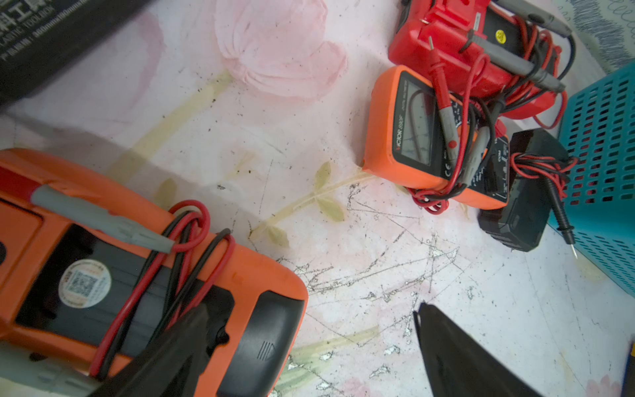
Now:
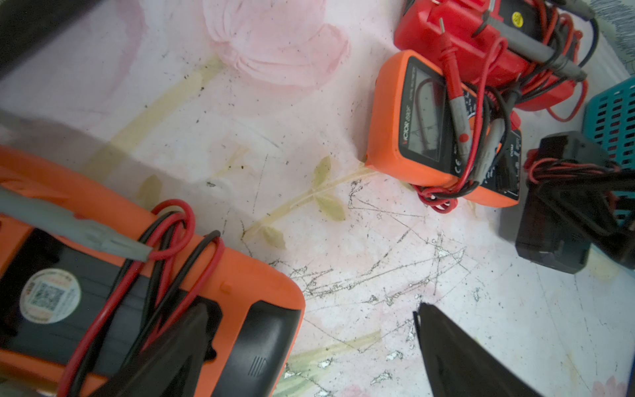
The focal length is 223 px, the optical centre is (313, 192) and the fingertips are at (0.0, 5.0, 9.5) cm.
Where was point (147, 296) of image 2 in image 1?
[168, 285]
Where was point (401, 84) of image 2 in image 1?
[394, 96]
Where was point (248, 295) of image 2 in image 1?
[257, 285]
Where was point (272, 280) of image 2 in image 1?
[278, 273]
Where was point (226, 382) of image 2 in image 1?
[237, 364]
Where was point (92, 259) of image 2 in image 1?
[121, 251]
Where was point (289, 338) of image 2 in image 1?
[294, 327]
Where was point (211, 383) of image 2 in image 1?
[224, 365]
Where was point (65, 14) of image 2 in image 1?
[95, 36]
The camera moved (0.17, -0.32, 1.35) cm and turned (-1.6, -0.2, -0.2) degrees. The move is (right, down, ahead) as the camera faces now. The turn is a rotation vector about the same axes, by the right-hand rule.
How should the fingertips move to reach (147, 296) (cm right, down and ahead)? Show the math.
Match in image 1: (168, 285)
Lens distortion: small
With the camera's turn undone = (168, 285) rotated by (1.6, 0.2, 0.2) degrees = (170, 277)
Disparity in x = 170 - 147 = 23 px
Pixels from centre = 170 - 313 = -143 px
Depth = (focal length · move right - pixels from centre · move ahead) / disparity = (223 · 0.17 - (-143) · 1.35) / 23 = (37.91 - (-193.05)) / 23 = 230.96 / 23 = 10.0 cm
Right of the camera ≈ -7.5 cm
Down from the camera ≈ 4.3 cm
From the fingertips = (right, down, depth) - fingertips = (-7.5, 4.3, 10.0) - (0.0, 5.0, 9.5) = (-7.5, -0.7, 0.5) cm
Would the fingertips close on that exact spot? no
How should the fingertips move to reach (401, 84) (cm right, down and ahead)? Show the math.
Match in image 1: (394, 96)
Lens distortion: small
With the camera's turn undone = (394, 96) rotated by (1.6, 0.2, 0.2) degrees = (396, 89)
Disparity in x = 396 - 401 = -5 px, too small to triangulate
Estimated depth ≈ 15.0 cm
Right of the camera ≈ 6.0 cm
Down from the camera ≈ -6.8 cm
From the fingertips = (right, down, depth) - fingertips = (6.0, -6.8, 15.0) - (0.0, 5.0, 9.5) = (6.0, -11.8, 5.5) cm
Would the fingertips close on that exact spot? no
